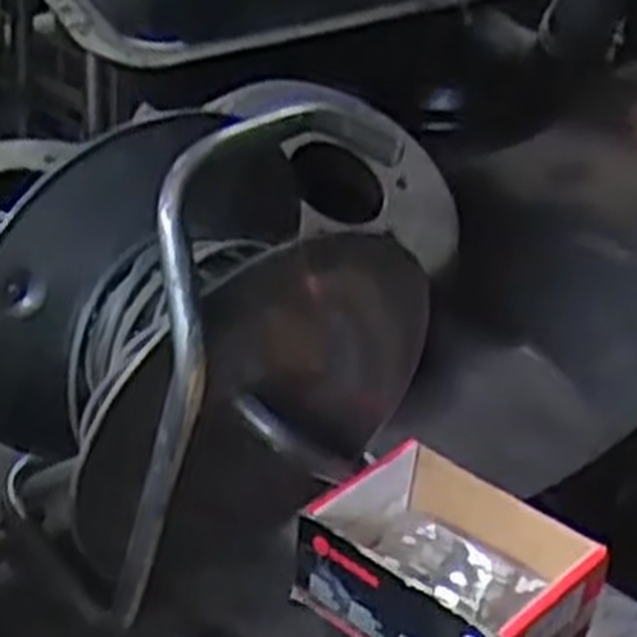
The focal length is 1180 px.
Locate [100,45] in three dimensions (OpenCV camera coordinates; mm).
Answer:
(-204, -251, 1121)

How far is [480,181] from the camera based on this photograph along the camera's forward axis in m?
1.311

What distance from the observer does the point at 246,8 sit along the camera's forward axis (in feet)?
3.907

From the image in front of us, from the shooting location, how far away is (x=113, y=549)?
2.424ft

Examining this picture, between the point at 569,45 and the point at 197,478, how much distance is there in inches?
22.43

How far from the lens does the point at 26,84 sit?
220.6 cm

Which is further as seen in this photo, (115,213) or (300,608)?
(300,608)

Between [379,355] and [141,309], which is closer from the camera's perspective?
[141,309]

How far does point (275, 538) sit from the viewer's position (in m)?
0.879

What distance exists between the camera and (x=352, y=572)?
0.768 meters

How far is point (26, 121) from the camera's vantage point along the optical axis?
224.0 cm

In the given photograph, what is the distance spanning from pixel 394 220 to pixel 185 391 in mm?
495

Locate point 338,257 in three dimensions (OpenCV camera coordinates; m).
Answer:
(0.011, -0.035, 0.708)

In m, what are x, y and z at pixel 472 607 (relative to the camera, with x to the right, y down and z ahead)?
(0.107, 0.200, 0.809)

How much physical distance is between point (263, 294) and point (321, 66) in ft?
1.838

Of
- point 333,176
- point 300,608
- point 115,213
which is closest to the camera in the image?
point 115,213

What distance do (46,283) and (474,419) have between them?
44.5 cm

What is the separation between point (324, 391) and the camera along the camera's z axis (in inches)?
36.12

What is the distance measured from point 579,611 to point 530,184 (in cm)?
66.0

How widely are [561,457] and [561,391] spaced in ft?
0.318

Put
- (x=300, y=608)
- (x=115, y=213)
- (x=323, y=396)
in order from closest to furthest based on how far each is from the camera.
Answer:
(x=115, y=213), (x=300, y=608), (x=323, y=396)

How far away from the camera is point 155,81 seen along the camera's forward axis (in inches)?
44.17

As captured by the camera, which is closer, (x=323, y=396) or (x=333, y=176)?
(x=323, y=396)
